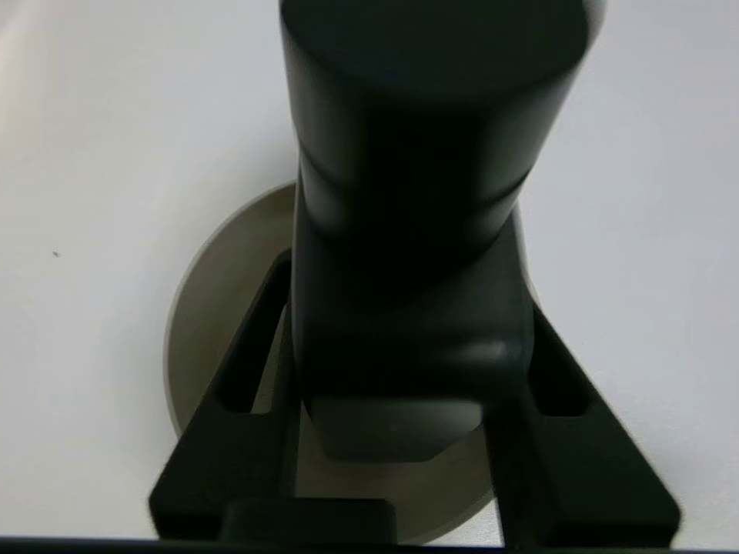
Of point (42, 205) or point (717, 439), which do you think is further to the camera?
point (42, 205)

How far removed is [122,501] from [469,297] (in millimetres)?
178

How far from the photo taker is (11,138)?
248 mm

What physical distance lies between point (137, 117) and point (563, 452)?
0.25 m

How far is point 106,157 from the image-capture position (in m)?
0.24

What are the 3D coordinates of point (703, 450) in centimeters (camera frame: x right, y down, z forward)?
(12.5, 6.5, 19.4)

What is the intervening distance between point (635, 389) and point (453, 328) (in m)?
0.16

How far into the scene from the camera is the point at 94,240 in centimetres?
22.7

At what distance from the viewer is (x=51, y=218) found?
0.759 feet

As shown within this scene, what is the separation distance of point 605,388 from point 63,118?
28.7cm

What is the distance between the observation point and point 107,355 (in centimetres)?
20.9

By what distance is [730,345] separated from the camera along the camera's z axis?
0.21m

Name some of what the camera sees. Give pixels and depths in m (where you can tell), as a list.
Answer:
- bowl (212,308): 0.163 m
- bottle (409,231)

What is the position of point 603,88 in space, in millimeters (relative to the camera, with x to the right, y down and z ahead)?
(113, -92, 250)

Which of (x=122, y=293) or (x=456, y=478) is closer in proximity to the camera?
(x=456, y=478)

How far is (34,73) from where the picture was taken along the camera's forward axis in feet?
0.86

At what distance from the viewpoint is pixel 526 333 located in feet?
0.27

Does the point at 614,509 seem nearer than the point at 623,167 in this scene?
Yes
